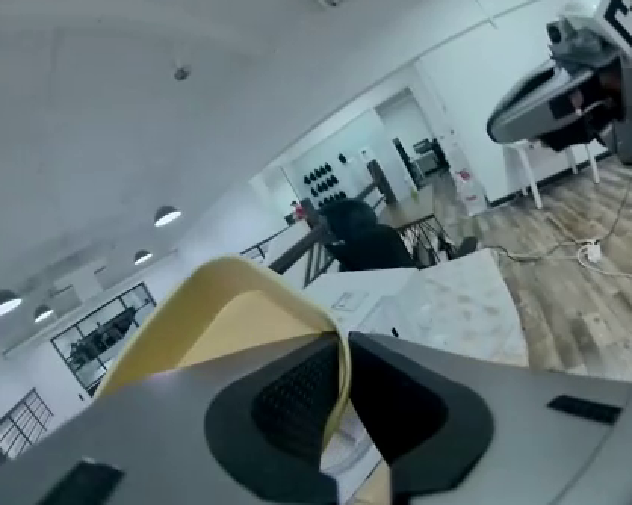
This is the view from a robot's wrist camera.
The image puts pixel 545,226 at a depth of 5.0 ft.
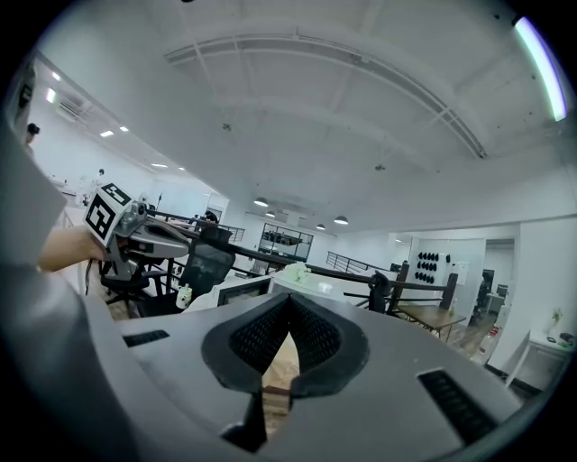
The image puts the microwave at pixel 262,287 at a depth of 2.3 ft.
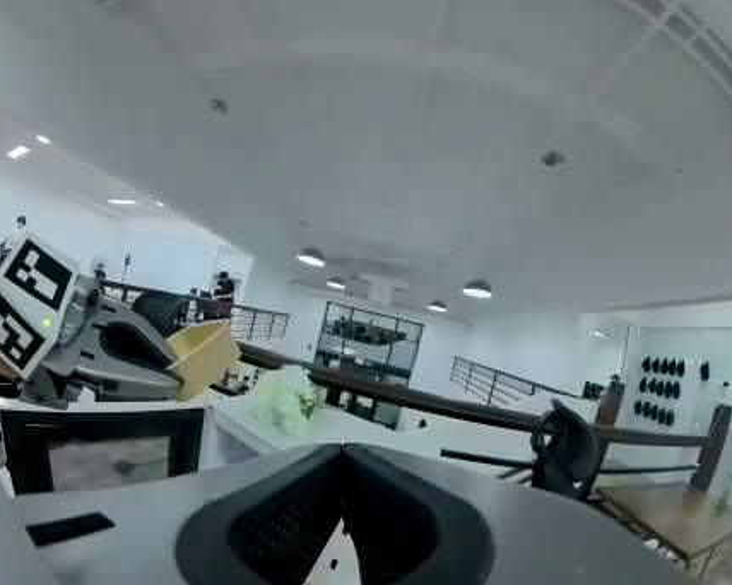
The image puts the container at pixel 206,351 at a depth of 0.8 ft.
